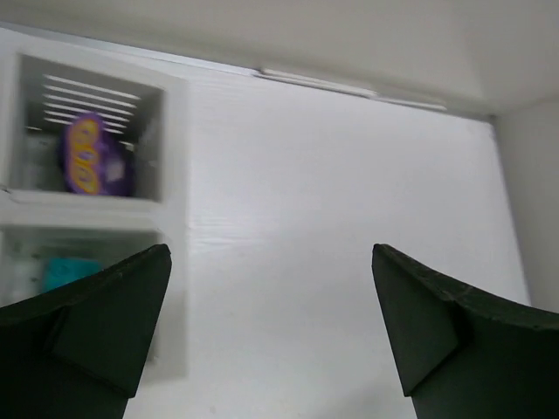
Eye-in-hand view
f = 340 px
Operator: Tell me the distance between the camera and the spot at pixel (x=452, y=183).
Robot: The spot at pixel (x=452, y=183) sits about 0.641 m away.
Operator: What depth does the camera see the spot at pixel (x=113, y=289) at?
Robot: Estimated at 0.103 m.
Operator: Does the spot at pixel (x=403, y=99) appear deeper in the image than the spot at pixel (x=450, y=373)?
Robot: Yes
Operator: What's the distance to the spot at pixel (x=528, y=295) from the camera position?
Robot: Roughly 0.764 m.
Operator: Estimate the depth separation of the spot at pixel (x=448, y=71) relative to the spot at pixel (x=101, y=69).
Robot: Around 0.352 m, I think.
